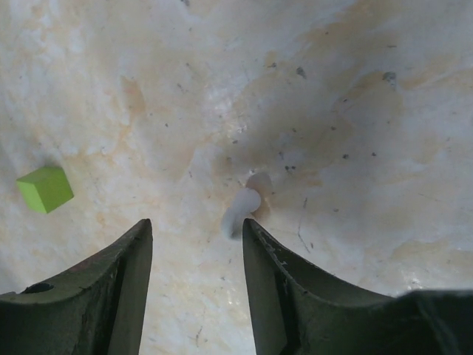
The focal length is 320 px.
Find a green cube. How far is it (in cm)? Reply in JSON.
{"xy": [43, 185], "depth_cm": 22.6}
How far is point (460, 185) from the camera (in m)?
0.110
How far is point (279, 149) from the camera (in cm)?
13.9
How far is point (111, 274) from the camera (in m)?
0.083
